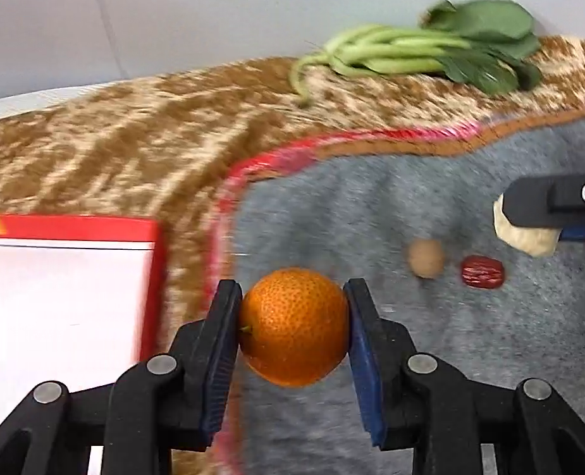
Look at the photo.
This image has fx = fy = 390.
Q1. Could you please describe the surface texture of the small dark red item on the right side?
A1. Its surface looks wrinkled and slightly shiny.

Q2. In the actual world, the red-rimmed box at <26, 227> is how far from the small round tan fruit at <425, 259>? (in meters) Leave out the unit.
A2. 0.249

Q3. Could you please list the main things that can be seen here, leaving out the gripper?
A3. Orange fruit, leafy greens, red wrinkled item, small tan items, red-rimmed white container, grey and brown fabrics

Q4. Camera distance of the red date at <482, 272>? (in meters) Leave out the unit.
A4. 0.201

Q5. Depth reading at the brown patterned cloth at <108, 154>? (in meters) Leave out the unit.
A5. 0.261

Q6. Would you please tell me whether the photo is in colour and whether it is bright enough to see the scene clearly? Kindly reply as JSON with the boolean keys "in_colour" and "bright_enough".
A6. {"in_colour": true, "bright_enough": true}

